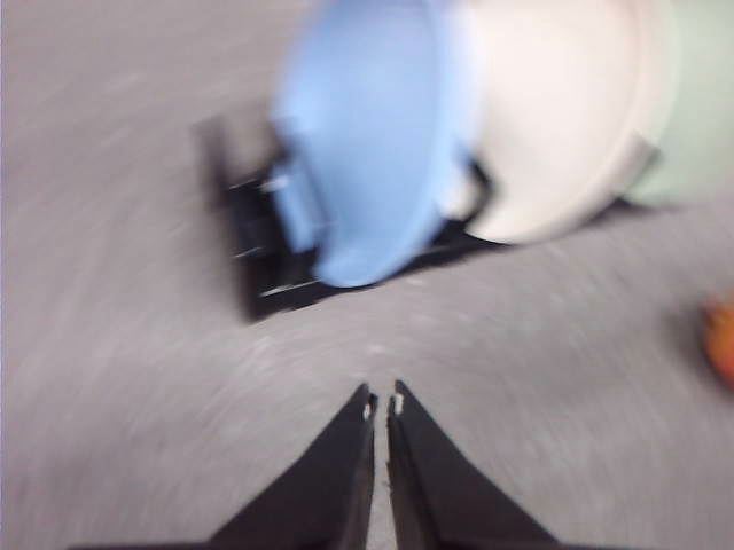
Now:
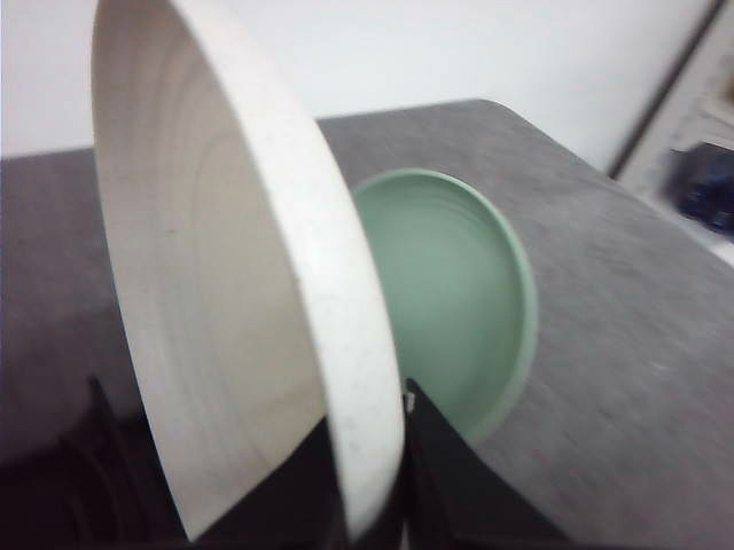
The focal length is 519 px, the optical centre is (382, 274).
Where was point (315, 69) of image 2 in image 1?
out of view
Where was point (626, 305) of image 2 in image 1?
out of view
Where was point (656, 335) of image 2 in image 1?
out of view
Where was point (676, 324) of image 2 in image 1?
out of view
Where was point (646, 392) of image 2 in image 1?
out of view
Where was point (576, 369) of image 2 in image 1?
out of view
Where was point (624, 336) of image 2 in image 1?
out of view
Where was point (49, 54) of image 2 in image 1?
out of view
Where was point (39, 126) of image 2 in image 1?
out of view
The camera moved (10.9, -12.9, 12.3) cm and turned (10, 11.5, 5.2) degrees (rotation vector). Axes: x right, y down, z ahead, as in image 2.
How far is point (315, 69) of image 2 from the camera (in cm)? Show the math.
Match in image 1: out of view, so can't triangulate
Depth by eye ≈ 68.7 cm
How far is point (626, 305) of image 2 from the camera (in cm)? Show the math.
Match in image 1: out of view, so can't triangulate
Depth by eye ≈ 59.6 cm
